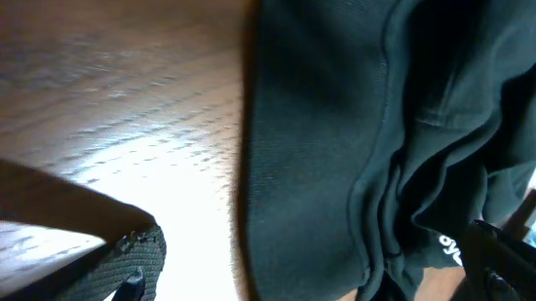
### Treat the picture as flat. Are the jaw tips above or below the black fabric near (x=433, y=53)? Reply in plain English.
In the picture, the jaw tips are below the black fabric near (x=433, y=53).

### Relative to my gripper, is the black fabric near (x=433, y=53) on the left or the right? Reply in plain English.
Measured against the claw, the black fabric near (x=433, y=53) lies right.

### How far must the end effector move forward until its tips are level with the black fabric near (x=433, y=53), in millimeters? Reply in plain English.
Ignoring sideways offset, the black fabric near (x=433, y=53) is ahead of the fingertips along the gripper's axis by 72 millimeters.

